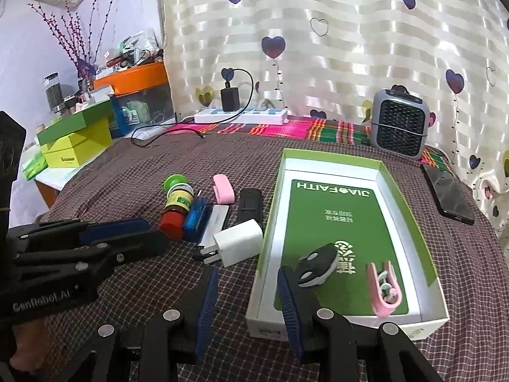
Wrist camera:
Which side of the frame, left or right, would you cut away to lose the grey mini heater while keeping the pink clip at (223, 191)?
right
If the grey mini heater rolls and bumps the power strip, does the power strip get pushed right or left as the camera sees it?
left
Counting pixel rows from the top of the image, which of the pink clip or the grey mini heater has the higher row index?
the pink clip
